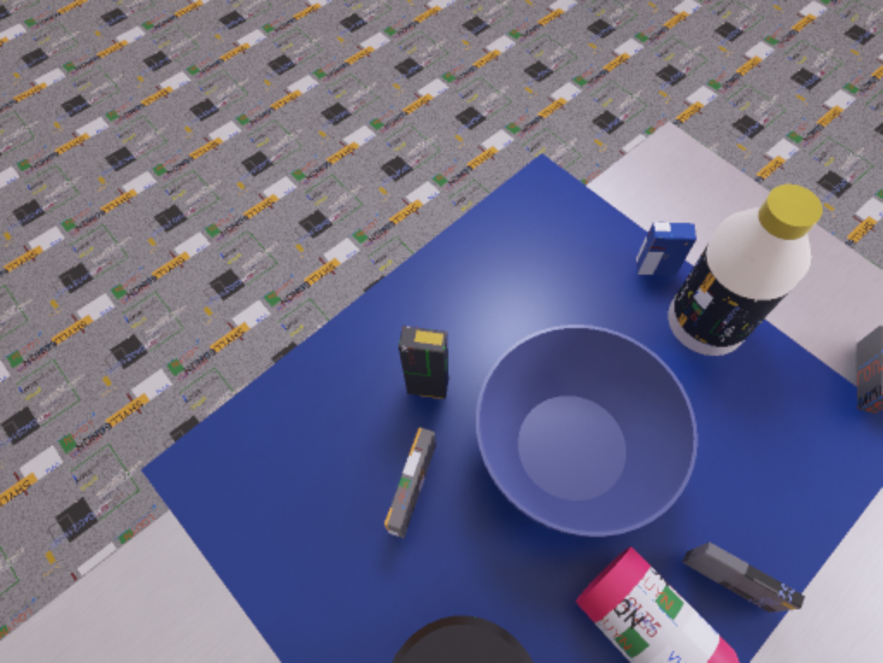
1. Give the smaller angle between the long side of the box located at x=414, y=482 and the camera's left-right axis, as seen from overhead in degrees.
72°
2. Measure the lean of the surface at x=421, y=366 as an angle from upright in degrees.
0°
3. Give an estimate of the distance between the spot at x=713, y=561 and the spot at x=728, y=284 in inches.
6.6 in
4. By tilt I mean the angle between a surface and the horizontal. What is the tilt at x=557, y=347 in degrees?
68°
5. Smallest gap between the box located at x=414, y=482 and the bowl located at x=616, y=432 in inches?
1.2 in
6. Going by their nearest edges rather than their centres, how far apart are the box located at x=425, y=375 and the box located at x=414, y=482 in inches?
1.3 in
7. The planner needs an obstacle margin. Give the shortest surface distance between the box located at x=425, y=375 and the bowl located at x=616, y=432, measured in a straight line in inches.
1.1 in
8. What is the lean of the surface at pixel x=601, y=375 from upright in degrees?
38°
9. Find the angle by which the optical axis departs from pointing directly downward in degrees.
27°
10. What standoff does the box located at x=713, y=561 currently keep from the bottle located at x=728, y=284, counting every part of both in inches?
5.7 in
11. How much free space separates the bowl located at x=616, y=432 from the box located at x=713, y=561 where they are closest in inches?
1.2 in
